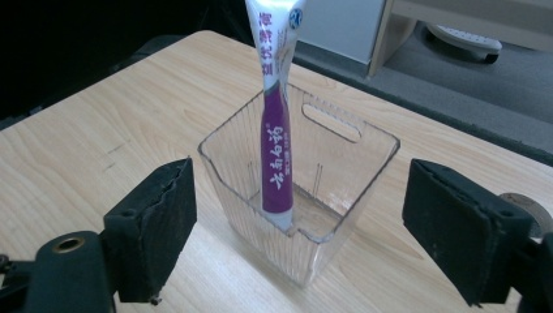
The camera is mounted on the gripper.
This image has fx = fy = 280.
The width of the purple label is 22 mm.
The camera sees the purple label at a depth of 205 mm.
